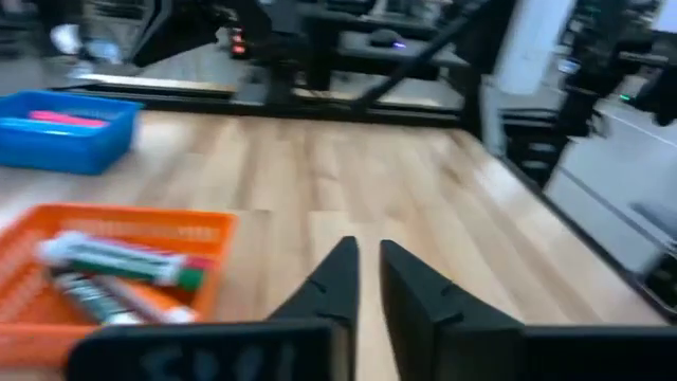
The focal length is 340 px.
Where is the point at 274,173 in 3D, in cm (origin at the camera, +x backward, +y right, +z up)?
(-44.8, -8.8, 2.7)

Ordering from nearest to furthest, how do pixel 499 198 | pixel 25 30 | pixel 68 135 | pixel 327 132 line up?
1. pixel 68 135
2. pixel 499 198
3. pixel 327 132
4. pixel 25 30

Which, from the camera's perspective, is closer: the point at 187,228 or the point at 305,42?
the point at 187,228

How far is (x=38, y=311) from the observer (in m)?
0.240

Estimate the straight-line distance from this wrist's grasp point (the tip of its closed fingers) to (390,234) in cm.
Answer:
26.3

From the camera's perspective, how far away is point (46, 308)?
24.2 centimetres

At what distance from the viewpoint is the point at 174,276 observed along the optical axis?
0.254 meters

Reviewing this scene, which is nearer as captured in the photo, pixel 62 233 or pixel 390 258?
pixel 390 258

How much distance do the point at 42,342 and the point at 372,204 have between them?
31.2 centimetres

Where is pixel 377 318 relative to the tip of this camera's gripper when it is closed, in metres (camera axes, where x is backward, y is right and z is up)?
(-0.163, 0.018, -0.080)

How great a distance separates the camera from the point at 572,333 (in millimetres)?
36

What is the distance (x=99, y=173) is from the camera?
402 mm

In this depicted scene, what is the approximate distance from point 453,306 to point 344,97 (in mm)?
657

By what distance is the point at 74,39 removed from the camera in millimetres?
2548

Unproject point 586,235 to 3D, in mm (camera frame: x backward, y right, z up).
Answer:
(-409, 295, -50)

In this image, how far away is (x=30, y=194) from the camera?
13.95 inches

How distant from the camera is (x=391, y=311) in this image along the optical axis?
88mm

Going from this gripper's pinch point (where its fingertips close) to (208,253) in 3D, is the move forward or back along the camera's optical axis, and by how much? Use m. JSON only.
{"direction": "forward", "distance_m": 0.171}

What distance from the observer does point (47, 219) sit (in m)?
0.257

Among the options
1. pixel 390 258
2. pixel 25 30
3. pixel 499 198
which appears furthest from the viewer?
pixel 25 30

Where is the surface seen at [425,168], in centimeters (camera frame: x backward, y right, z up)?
(-51.0, 12.5, 3.7)

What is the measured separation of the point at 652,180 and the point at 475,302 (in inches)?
128.74

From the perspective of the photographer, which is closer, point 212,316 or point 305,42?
point 212,316

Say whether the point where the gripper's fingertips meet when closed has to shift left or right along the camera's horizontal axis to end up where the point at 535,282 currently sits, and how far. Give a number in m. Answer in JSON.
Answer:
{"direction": "right", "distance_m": 0.178}

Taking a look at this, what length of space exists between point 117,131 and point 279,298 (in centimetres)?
31.1

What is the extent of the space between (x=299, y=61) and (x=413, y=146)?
23.8cm

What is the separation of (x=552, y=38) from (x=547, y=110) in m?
3.445
